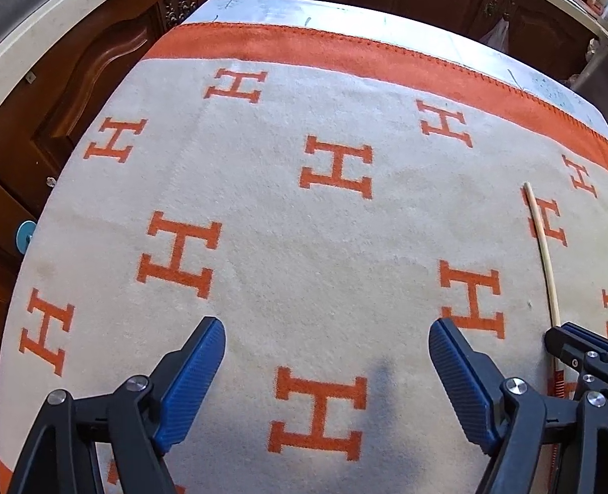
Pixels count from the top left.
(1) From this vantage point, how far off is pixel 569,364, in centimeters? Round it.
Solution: 12 centimeters
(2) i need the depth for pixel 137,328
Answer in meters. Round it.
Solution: 0.15 meters
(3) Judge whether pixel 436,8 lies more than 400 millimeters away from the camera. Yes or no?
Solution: yes
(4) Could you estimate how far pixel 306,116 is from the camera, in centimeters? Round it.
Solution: 21 centimeters
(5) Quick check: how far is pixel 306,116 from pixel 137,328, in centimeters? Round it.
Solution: 18 centimeters
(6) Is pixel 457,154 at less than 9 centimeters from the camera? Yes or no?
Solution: no
